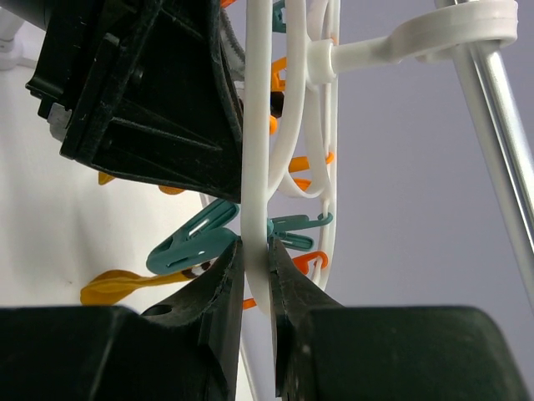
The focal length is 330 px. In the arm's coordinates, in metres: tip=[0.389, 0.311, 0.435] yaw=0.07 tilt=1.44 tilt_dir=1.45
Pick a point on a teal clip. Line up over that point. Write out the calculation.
Teal clip: at (188, 246)
Where the gripper would land: (257, 245)
Error right in the image: about -0.008 m
Error up in the image: about 0.005 m
Image right, in the arm's axes = (cos(yaw), sin(yaw)) = (cos(0.07), sin(0.07)) = (0.998, 0.070)
Image up, in the arm's axes = (-sin(yaw), cos(yaw)) = (-0.070, 0.998)
Move = error right * image right + error up * image up = -0.008 * (0.998, 0.070) + 0.005 * (-0.070, 0.998) = (-0.008, 0.004) m
New position = tip + move = (0.389, 0.311) + (-0.008, 0.004) = (0.381, 0.315) m
Length of the move = sqrt((-0.008)^2 + 0.004^2) = 0.009 m
Lined up before the move (within 0.02 m)? 0.009 < 0.02, so yes
